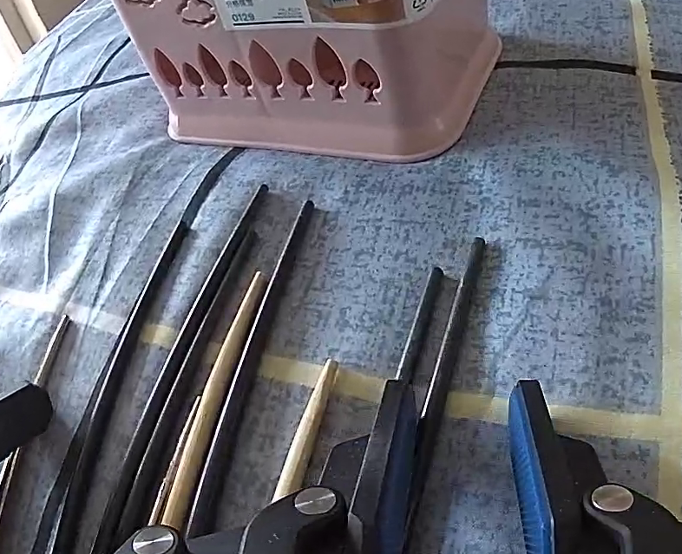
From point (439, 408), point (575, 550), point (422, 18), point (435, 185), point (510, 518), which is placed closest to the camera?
point (575, 550)

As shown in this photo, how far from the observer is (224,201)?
0.662 feet

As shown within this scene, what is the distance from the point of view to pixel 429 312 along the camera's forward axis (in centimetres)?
14.7

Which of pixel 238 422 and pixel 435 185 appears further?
pixel 435 185

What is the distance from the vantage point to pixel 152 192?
220mm

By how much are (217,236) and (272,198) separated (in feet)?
0.080

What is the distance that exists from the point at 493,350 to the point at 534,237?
0.040m

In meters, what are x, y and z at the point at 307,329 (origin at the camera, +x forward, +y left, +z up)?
(0.157, 0.010, -0.015)

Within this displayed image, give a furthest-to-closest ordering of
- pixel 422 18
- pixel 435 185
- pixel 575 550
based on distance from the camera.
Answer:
pixel 435 185 → pixel 422 18 → pixel 575 550

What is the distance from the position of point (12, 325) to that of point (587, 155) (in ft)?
0.781

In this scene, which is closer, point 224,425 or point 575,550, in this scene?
point 575,550

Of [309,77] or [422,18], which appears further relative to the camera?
[309,77]

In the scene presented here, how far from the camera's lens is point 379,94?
17.8cm

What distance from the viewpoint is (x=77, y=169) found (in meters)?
0.252

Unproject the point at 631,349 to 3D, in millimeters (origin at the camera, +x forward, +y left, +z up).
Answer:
(122, -74, -19)

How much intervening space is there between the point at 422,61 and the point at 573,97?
6.7cm

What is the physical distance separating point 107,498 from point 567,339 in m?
0.142

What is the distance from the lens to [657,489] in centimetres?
9.9

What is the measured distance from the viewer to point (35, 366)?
182mm

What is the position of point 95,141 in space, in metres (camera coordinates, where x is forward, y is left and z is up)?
(0.267, 0.139, 0.072)

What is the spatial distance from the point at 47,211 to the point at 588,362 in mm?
244

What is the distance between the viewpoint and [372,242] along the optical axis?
0.170 metres

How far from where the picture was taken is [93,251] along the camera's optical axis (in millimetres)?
209
